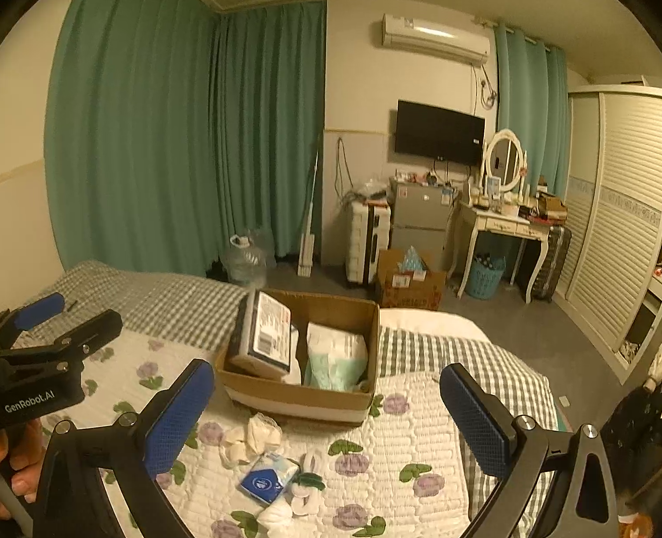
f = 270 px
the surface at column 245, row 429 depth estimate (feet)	1.1
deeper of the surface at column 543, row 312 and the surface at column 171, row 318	surface at column 543, row 312
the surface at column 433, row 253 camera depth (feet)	6.3
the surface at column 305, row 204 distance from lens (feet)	7.3
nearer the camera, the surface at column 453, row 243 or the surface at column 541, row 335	surface at column 541, row 335
